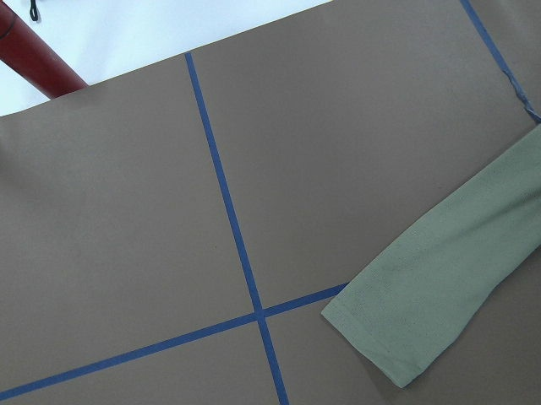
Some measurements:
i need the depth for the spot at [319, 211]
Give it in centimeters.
50.0 centimeters
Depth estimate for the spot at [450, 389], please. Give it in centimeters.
42.4 centimeters
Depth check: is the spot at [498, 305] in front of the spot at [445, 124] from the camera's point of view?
yes
